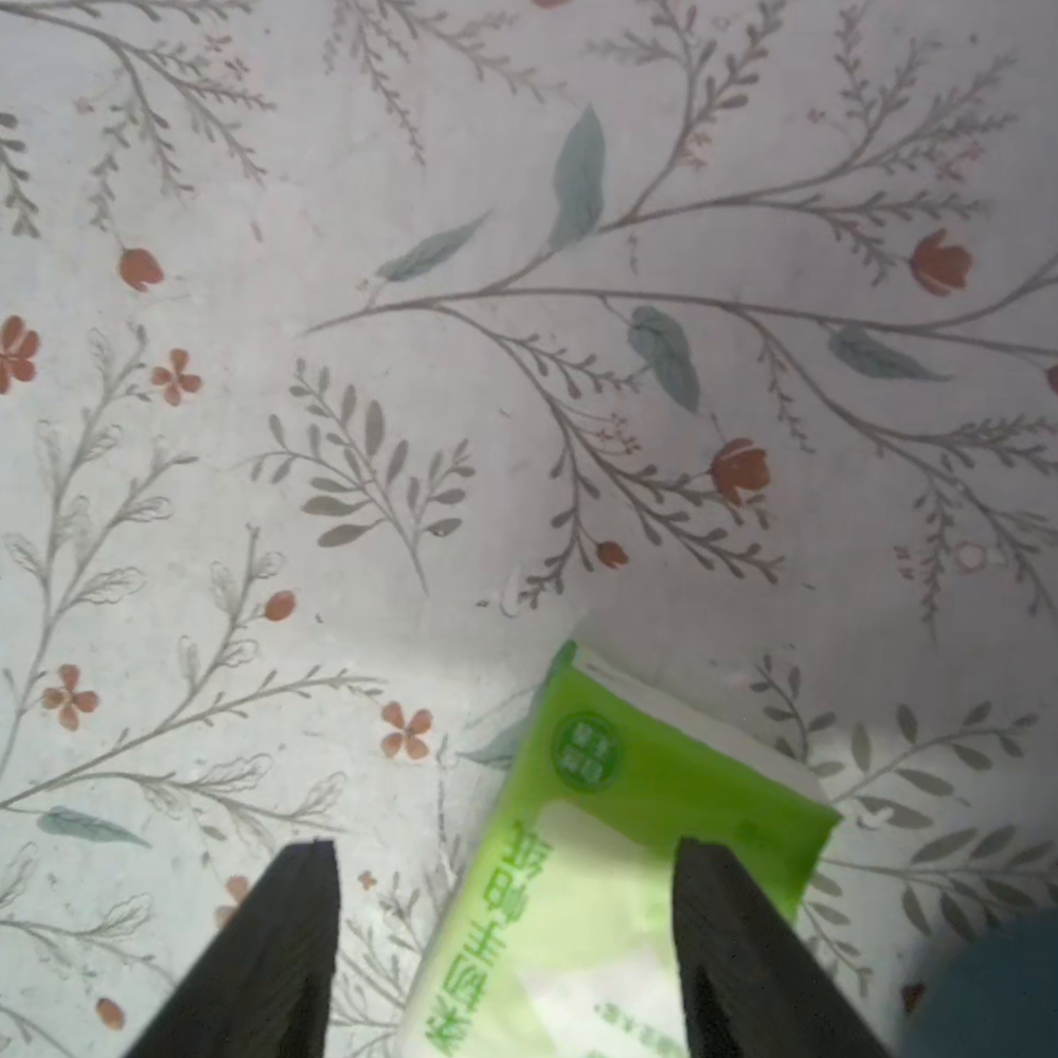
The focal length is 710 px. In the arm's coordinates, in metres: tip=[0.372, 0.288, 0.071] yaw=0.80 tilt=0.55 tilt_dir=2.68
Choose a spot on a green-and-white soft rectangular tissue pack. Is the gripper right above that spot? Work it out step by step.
Green-and-white soft rectangular tissue pack: at (543, 1028)
Spot straight below the gripper: (536, 808)
Gap right in the image ≈ 0.001 m
Gap up in the image ≈ -0.034 m
Image right, in the arm's axes = (cos(yaw), sin(yaw)) = (cos(0.80), sin(0.80)) = (0.697, 0.717)
Image up, in the arm's axes = (-sin(yaw), cos(yaw)) = (-0.717, 0.697)
Move = gap right × image right + gap up × image up = 0.001 × (0.697, 0.717) + (-0.034) × (-0.717, 0.697) = (0.025, -0.023) m
Target = tip + move = (0.372, 0.288) + (0.025, -0.023) = (0.397, 0.265) m
Length of the move = √(0.025² + (-0.023)²) = 0.034 m
Lined up (within 0.02 m)? 0.034 ≥ 0.02, so no
